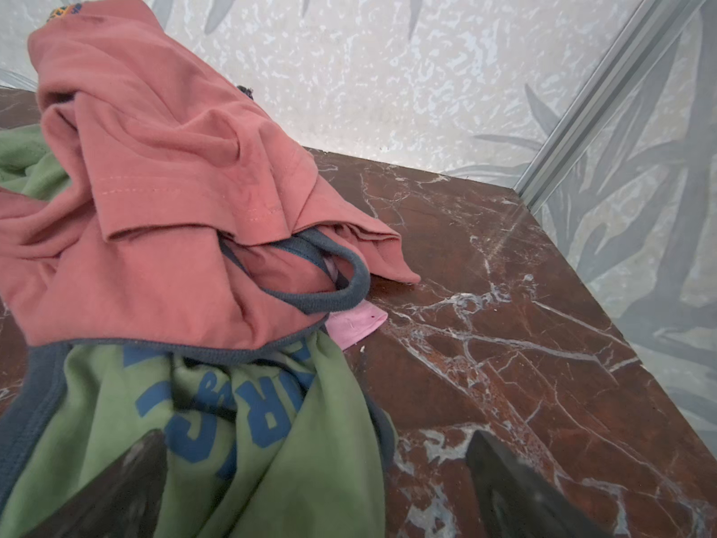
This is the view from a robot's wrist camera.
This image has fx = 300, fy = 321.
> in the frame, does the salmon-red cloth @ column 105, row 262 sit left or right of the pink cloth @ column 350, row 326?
left
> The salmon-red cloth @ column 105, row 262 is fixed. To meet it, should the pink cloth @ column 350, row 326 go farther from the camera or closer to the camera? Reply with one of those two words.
closer
